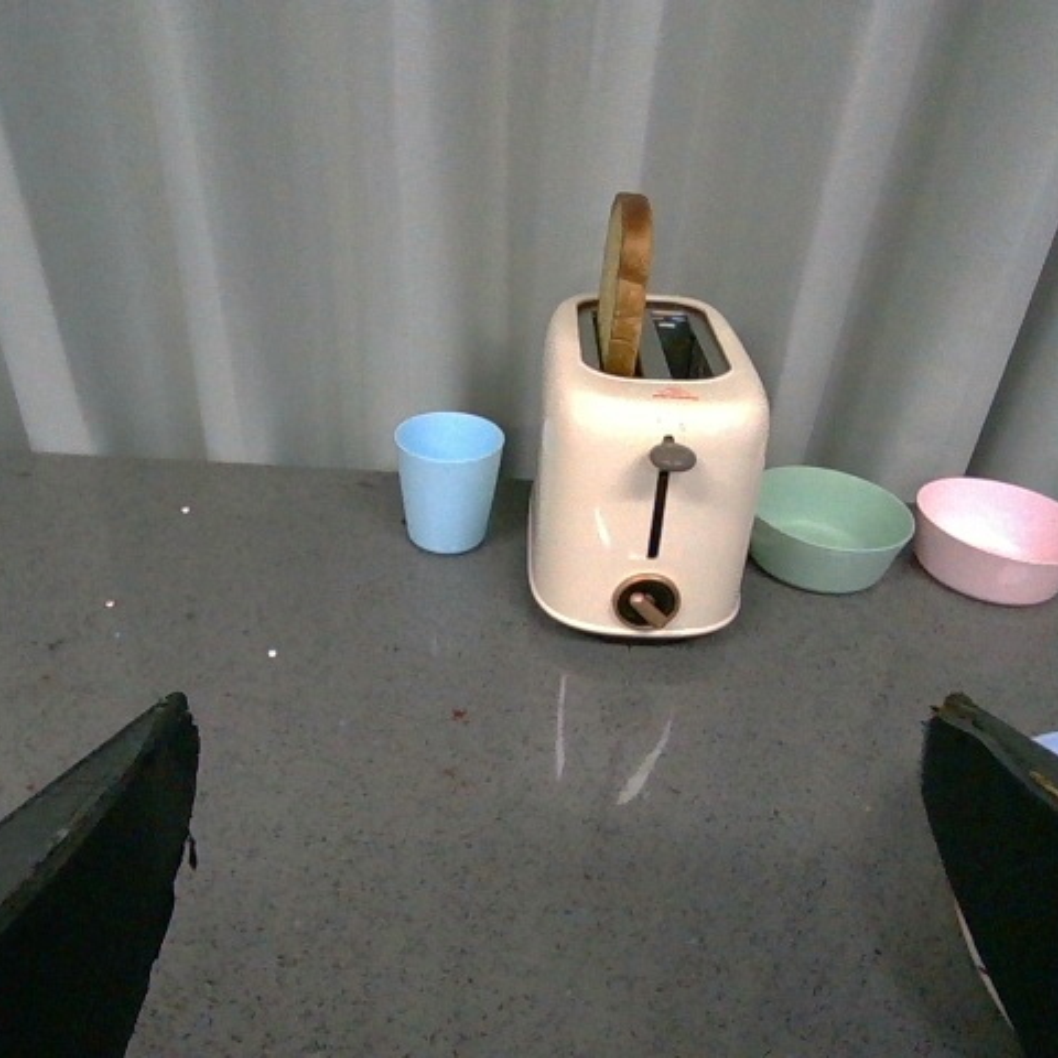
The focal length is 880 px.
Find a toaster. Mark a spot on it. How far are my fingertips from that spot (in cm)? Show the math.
Where the fingertips would meet: at (554, 727), depth ≈ 10.2 cm
Toaster: at (651, 457), depth ≈ 46.7 cm
Forward = object depth − fingertip depth = 46.7 − 10.2 = 36.5 cm
Right of the fingertips ≈ 8.3 cm
Down from the fingertips ≈ -6.6 cm
Straight-line distance = √(forward² + right² + down²) = √(36.5² + 8.3² + (-6.6)²) = 38.0 cm
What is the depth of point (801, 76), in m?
0.585
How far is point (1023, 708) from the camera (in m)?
0.523
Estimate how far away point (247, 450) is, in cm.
75.2
